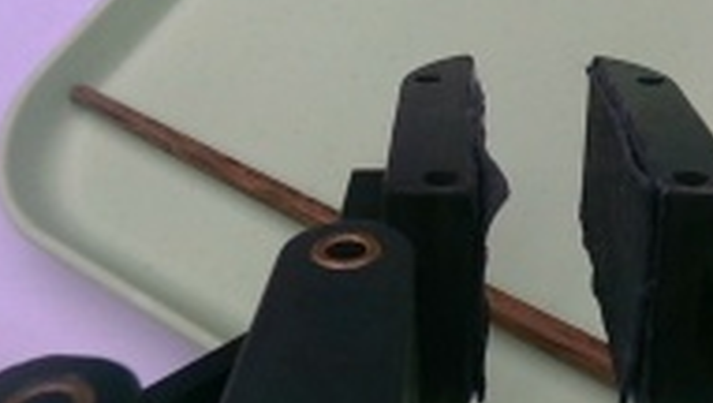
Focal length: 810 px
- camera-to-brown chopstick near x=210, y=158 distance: 19 cm
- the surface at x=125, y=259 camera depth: 19 cm
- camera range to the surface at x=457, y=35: 19 cm
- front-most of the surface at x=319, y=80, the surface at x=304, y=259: the surface at x=304, y=259
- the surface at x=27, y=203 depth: 19 cm
